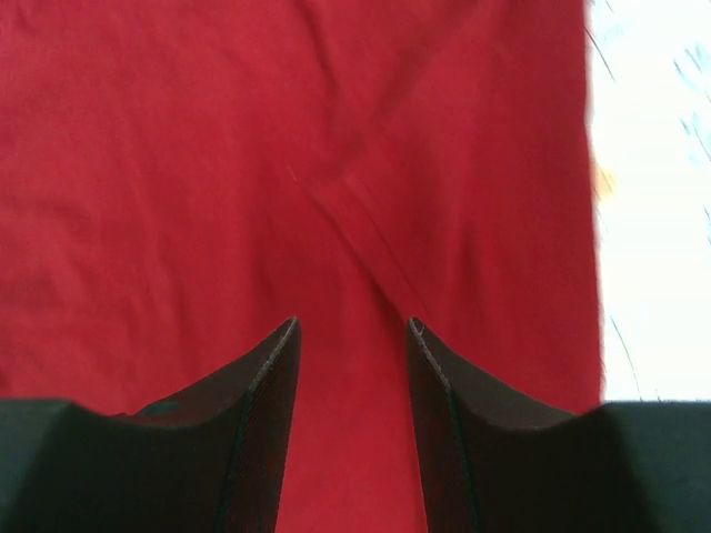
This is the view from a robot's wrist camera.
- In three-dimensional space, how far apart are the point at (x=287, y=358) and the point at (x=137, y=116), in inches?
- About 7.0 in
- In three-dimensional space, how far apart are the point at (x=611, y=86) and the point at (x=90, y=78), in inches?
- About 10.3 in
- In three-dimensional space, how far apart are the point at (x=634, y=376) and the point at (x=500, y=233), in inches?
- About 3.8 in
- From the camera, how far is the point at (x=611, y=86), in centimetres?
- About 20.2 cm
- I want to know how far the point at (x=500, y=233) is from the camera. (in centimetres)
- About 20.6 cm
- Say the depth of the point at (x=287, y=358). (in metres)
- About 0.118 m
